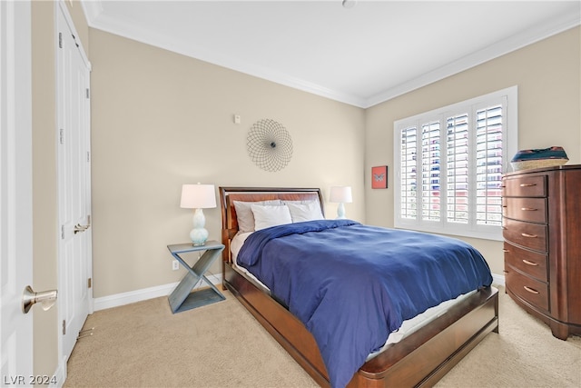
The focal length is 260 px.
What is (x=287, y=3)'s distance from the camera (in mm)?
2398

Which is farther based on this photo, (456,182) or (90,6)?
(456,182)

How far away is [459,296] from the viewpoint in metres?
1.88

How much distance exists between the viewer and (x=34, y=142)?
1.22 metres

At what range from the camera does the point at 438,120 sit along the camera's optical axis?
3.69 meters

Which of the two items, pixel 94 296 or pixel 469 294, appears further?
pixel 94 296

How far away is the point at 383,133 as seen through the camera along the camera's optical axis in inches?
178

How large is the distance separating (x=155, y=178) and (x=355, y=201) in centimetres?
332

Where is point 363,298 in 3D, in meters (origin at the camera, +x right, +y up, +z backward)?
(0.39, -0.56, -1.37)

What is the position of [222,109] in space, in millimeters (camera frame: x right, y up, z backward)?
(-870, 1086, -3293)

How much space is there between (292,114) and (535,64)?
2888 mm

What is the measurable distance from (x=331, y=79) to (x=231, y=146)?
1.92 meters

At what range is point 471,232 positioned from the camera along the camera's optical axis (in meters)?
3.32

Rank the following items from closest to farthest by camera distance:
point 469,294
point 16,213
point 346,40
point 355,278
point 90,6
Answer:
point 16,213 < point 355,278 < point 469,294 < point 90,6 < point 346,40

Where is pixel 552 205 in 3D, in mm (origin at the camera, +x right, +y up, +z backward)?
(2084, -94, -2037)

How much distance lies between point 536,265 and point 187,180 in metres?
3.50

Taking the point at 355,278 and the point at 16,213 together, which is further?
the point at 355,278

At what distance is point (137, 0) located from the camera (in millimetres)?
2369

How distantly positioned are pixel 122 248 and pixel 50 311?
1270mm

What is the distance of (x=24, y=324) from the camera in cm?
61

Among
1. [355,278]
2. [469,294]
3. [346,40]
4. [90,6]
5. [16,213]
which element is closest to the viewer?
[16,213]

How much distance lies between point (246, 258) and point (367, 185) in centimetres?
312

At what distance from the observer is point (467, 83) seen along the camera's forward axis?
11.1ft
